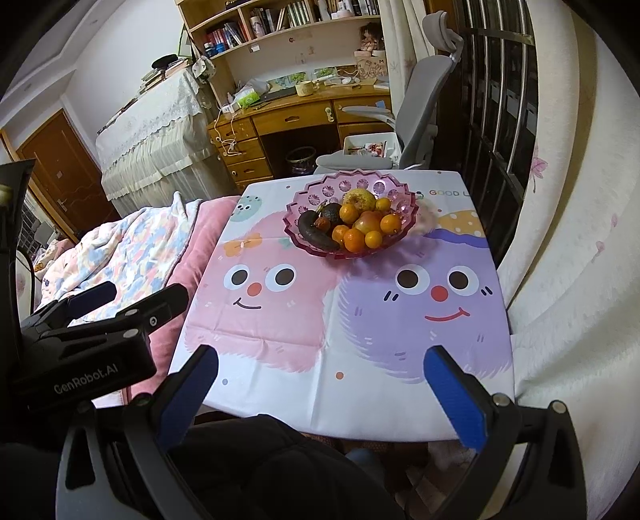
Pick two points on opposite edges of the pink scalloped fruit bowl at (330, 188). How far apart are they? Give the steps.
True size: about 27.7 cm
Edge pixels: (283, 220), (418, 209)
Size in pixels = sqrt((418 - 283)^2 + (220 - 209)^2) = 135 px
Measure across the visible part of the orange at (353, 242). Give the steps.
True size: about 4.5 cm
Edge pixels: (352, 228), (355, 253)
Size in pixels = sqrt((355 - 352)^2 + (253 - 228)^2) = 25 px
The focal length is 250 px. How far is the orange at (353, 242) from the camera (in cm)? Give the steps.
Distance = focal length * true size / size in pixels = 250 * 4.5 / 25 = 45.0 cm
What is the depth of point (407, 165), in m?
0.729
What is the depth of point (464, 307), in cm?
38.2
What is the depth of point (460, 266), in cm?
42.9
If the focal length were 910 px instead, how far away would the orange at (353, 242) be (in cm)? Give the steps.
Distance = focal length * true size / size in pixels = 910 * 4.5 / 25 = 163.8 cm
